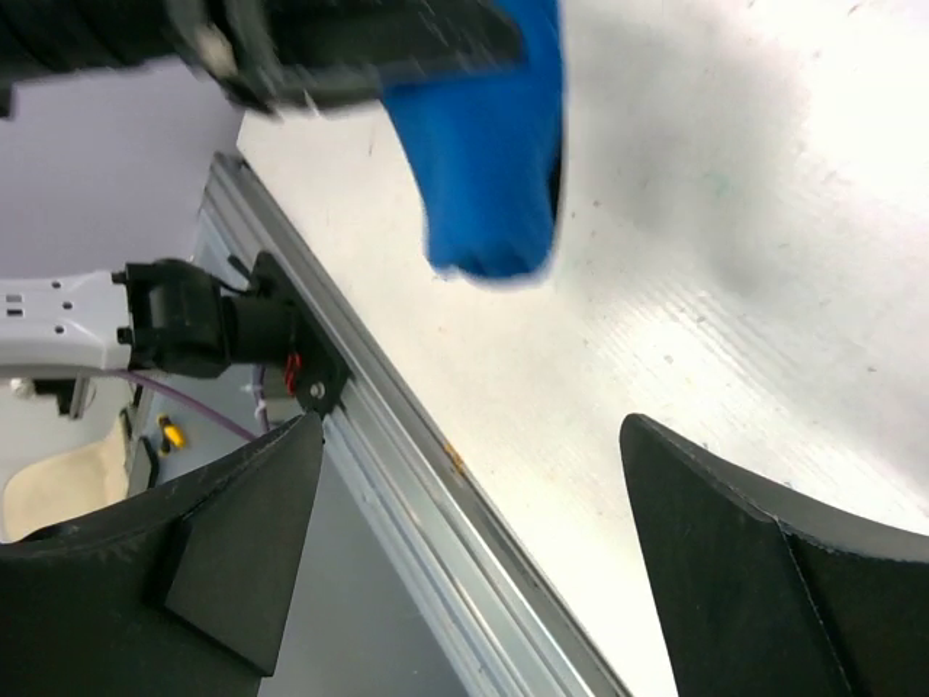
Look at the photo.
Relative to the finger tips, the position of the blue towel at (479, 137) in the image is higher.
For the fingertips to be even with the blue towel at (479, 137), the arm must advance 8.6 centimeters.
